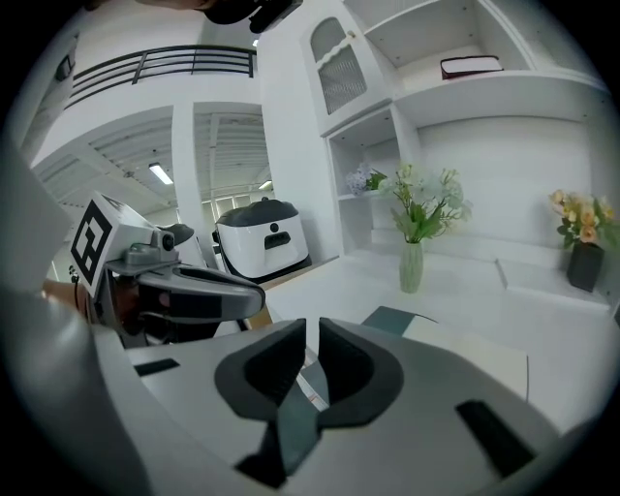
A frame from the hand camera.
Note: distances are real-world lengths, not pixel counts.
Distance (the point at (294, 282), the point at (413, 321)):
358 millimetres
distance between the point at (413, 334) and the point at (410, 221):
216 millimetres
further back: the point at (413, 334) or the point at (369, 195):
the point at (369, 195)
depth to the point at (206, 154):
2213 millimetres
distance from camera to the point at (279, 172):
1365 millimetres
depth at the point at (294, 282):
484 millimetres
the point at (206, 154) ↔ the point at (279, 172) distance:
2218 millimetres
